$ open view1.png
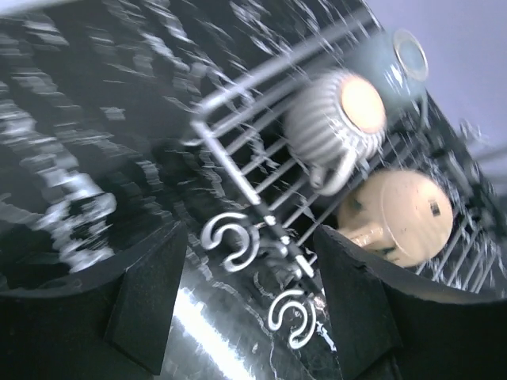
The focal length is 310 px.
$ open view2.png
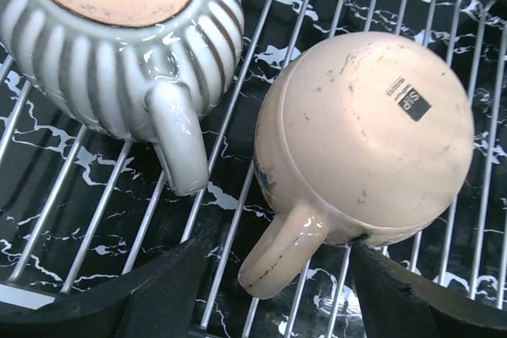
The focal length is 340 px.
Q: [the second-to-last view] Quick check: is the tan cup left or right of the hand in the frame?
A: right
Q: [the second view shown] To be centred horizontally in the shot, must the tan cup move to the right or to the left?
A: left
